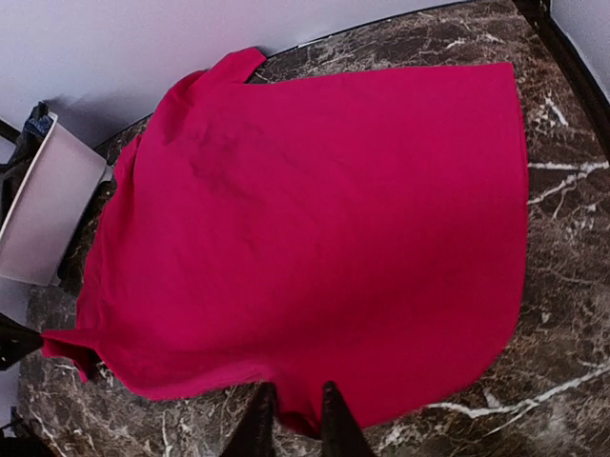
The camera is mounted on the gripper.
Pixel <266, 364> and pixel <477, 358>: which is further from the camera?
Pixel <266, 364> sits farther back.

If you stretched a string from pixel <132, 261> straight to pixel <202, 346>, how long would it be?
~177 millimetres

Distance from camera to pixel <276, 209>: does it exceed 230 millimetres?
yes

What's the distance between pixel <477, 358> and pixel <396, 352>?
I'd say 62 millimetres.

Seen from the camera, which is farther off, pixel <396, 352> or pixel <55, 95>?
Probably pixel <55, 95>.

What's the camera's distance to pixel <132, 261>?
Depth: 408 millimetres.

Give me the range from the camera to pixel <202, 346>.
About 310 millimetres from the camera.

